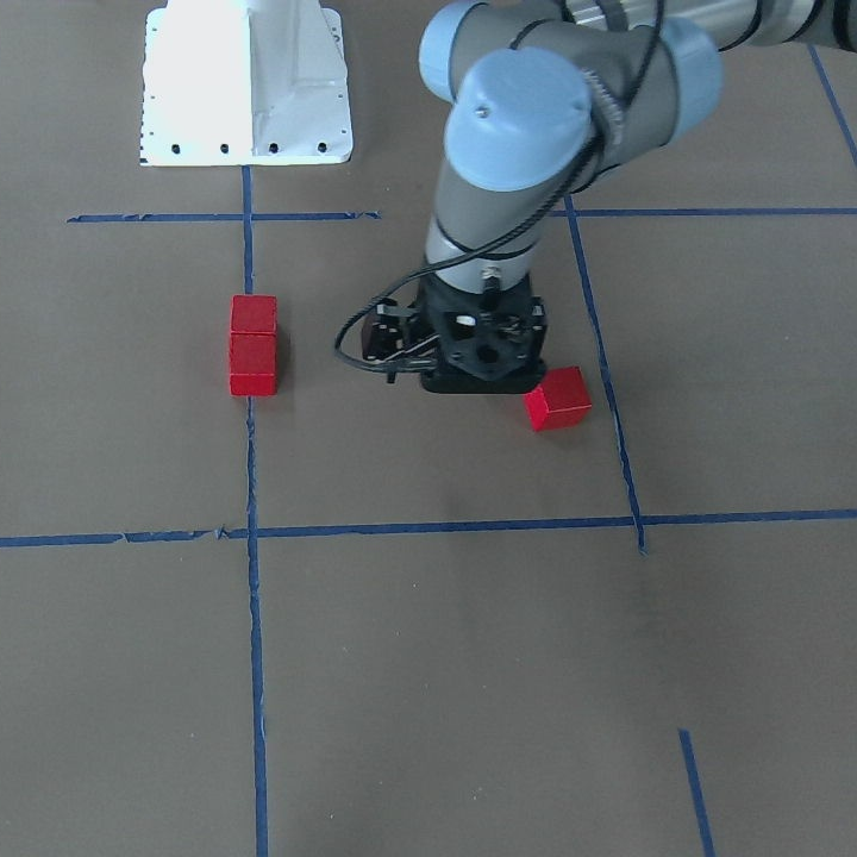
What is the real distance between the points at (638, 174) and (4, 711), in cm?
96.7
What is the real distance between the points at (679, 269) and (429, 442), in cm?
39.7
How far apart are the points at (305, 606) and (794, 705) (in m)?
0.48
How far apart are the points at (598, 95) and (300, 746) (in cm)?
58.2
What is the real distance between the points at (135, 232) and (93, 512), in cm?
34.7
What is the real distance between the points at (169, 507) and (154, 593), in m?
0.09
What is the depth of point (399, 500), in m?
0.85
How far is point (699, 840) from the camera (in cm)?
73.2
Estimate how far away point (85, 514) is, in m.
0.84
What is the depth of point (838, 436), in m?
0.91
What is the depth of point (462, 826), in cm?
73.1
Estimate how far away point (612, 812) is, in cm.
74.4
